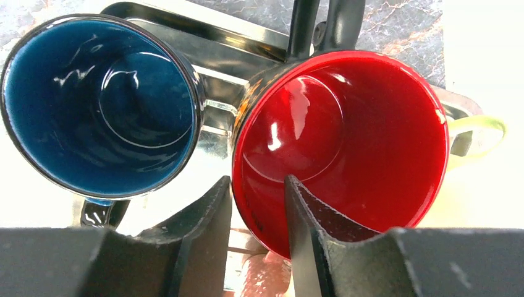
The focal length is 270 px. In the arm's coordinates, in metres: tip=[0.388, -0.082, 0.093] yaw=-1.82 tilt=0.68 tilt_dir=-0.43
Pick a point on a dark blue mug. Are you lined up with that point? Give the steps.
Dark blue mug: at (102, 91)
Spot straight below the gripper: (250, 158)
Offset right in the image ≈ -0.104 m
Offset up in the image ≈ 0.049 m
Image right, in the arm's axes = (cos(yaw), sin(yaw)) = (cos(-1.82), sin(-1.82)) = (-0.247, -0.969)
Image up, in the arm's axes = (-sin(yaw), cos(yaw)) = (0.969, -0.247)
Move = offset right × image right + offset up × image up = -0.104 × (-0.247, -0.969) + 0.049 × (0.969, -0.247) = (0.073, 0.089) m
Target = tip + move = (0.388, -0.082) + (0.073, 0.089) = (0.461, 0.007) m
Length of the move = √(0.073² + 0.089²) = 0.115 m
Lined up (within 0.02 m)? 0.115 ≥ 0.02, so no
